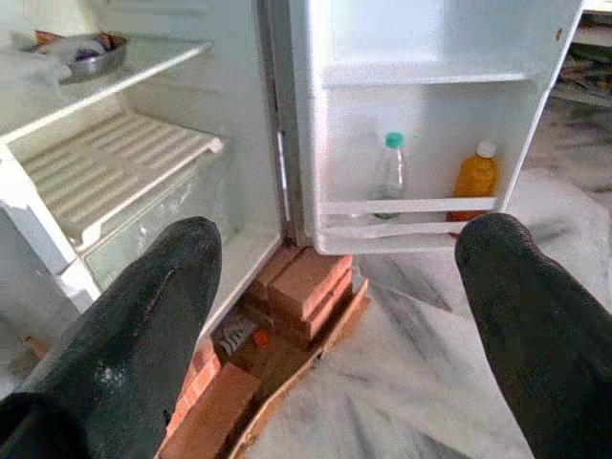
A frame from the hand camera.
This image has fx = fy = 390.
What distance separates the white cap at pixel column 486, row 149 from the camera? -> 61.2 cm
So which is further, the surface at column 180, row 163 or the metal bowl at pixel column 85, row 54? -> The surface at column 180, row 163
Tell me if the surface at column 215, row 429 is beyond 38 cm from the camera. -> Yes
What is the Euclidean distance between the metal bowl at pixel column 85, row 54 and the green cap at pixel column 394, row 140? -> 46.7 cm
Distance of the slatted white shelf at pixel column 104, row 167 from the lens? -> 61.1 cm
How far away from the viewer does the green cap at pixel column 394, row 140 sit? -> 61.8 cm
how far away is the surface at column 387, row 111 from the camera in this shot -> 61.7 cm
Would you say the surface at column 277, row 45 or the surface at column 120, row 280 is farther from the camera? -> The surface at column 277, row 45
